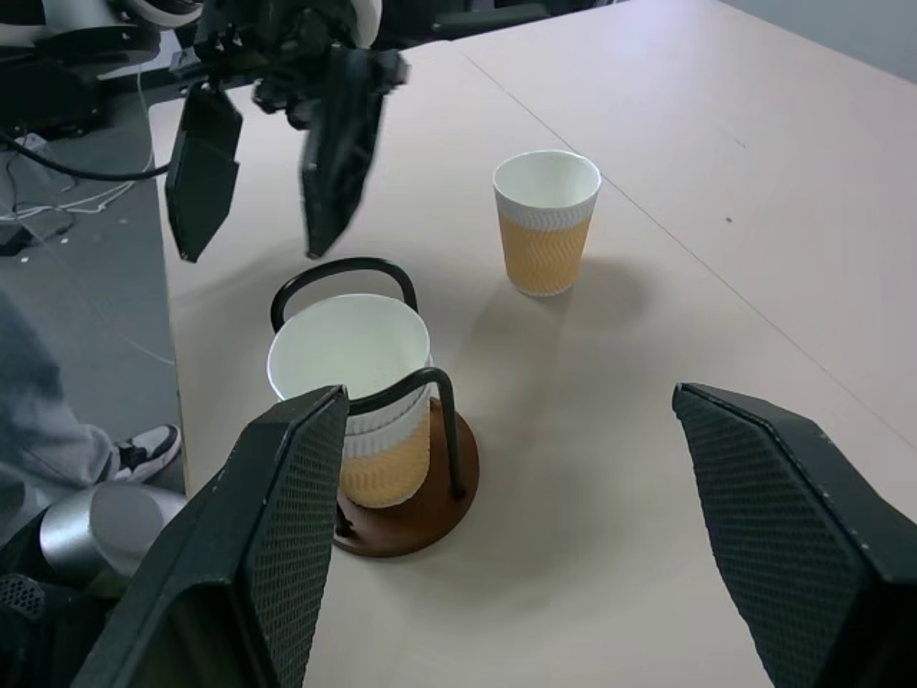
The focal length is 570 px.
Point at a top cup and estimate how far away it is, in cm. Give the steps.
Location: (546, 189)
Edges: (543, 151), (563, 290)
Size in pixels = √((563 − 543)² + (290 − 151)²) = 140 px
Real size ≈ 10.3 cm
Distance from the camera = focal length × real size / size in pixels = 570 × 10.3 / 140 = 41.9 cm
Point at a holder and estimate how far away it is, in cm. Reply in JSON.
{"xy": [403, 529], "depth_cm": 30.3}
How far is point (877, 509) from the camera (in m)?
0.064
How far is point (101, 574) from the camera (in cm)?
42.0
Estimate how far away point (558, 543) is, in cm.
29.8
